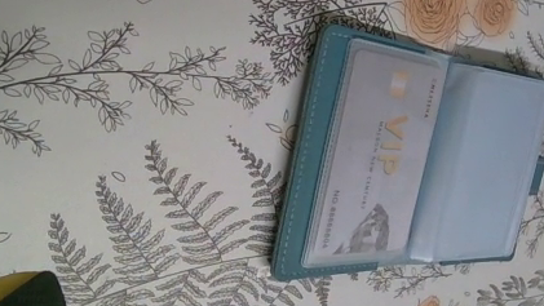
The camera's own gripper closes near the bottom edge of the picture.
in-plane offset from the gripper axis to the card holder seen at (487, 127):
89 millimeters to the right, 42 millimeters down
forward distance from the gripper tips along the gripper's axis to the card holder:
146 millimeters
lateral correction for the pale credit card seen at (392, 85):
Right
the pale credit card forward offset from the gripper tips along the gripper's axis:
124 millimeters
